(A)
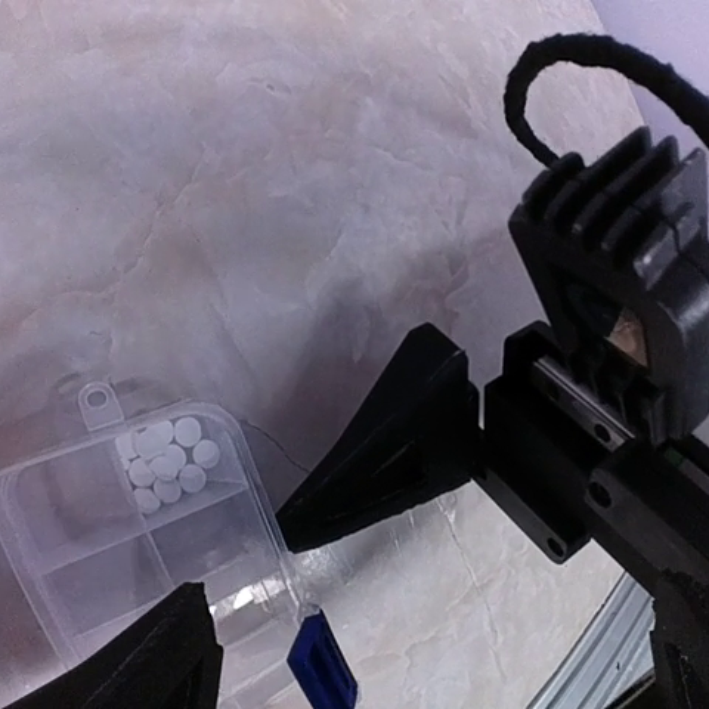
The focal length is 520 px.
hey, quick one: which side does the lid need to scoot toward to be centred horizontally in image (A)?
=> Right
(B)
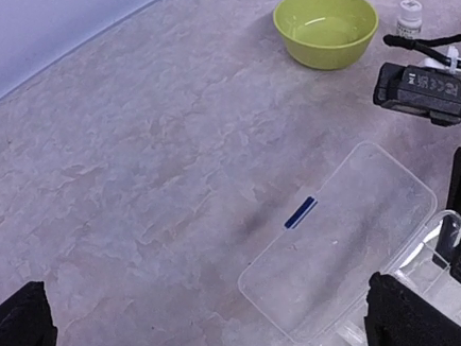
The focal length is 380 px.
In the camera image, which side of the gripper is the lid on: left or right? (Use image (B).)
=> Right
